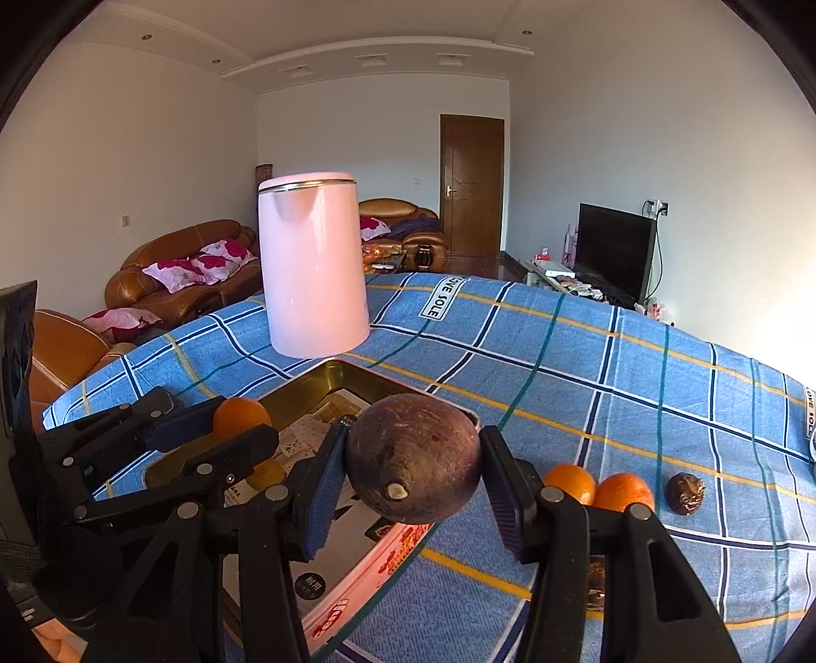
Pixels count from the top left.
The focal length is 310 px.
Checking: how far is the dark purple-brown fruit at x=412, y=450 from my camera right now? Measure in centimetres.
Approx. 9.2 cm.
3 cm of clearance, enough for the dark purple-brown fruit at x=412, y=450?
No.
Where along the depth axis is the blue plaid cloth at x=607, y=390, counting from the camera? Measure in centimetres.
Approx. 28.8 cm.
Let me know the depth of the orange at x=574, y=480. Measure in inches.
Approx. 6.7 in.
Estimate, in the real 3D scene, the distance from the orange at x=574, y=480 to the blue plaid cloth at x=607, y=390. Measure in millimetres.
Approx. 164 mm.
